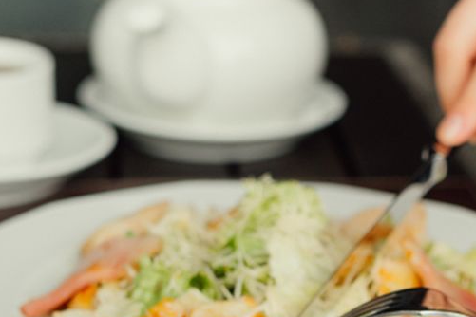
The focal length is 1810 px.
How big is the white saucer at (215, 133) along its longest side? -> 14.3 cm
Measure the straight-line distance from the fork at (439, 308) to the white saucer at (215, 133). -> 32.4 cm
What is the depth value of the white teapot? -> 98.3 cm
